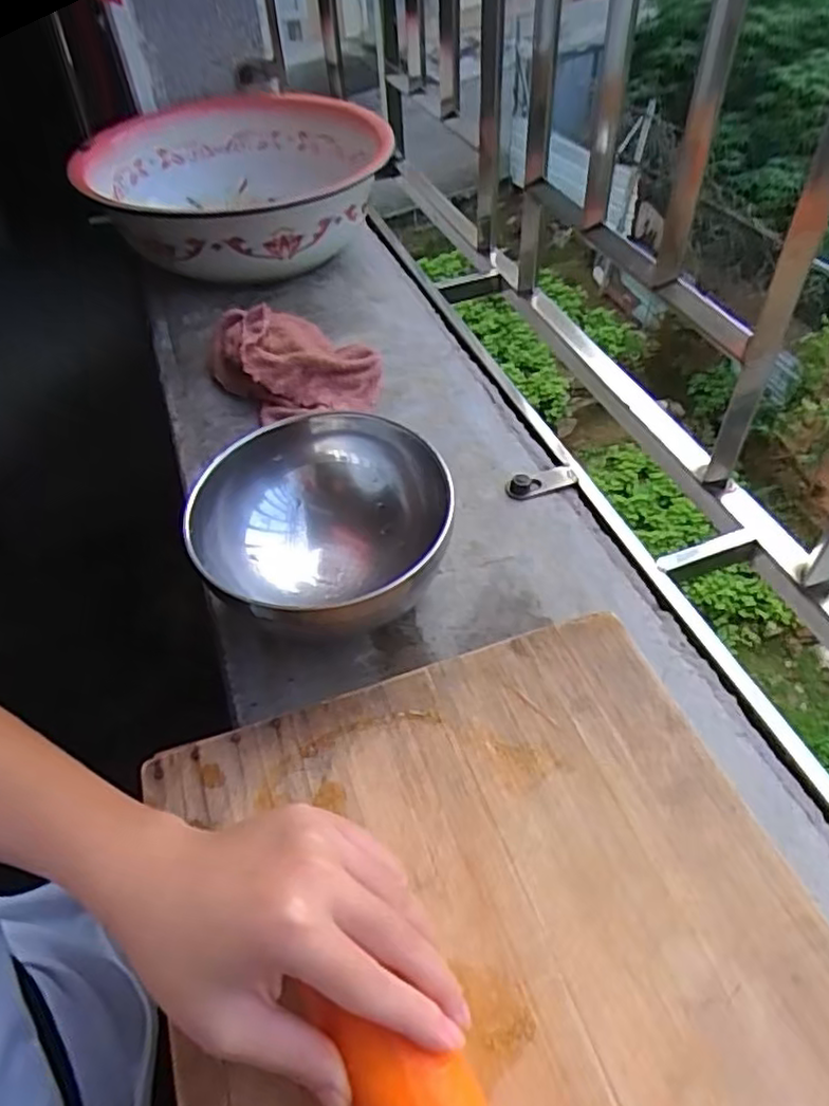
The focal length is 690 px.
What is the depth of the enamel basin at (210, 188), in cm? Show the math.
Edges: (67, 166), (394, 151)
True size ≈ 36.4 cm
Size in the image = √((394 − 67)² + (166 − 151)²) = 327 px
Distance = focal length × true size ÷ size in the image = 690 × 36.4 ÷ 327 = 76.8 cm
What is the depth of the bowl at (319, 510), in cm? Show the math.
Edges: (182, 524), (453, 524)
True size ≈ 16.5 cm
Size in the image = 453 − 182 = 271 px
Distance = focal length × true size ÷ size in the image = 690 × 16.5 ÷ 271 = 42.0 cm
